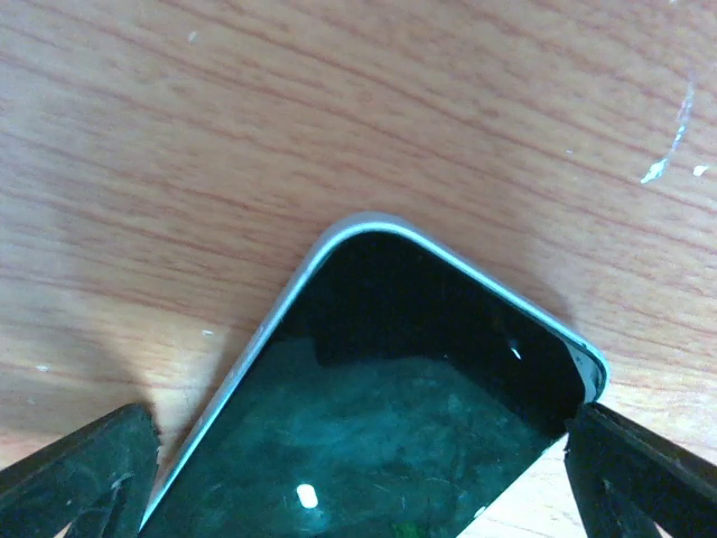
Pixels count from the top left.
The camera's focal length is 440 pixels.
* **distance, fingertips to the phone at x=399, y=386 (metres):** 0.015
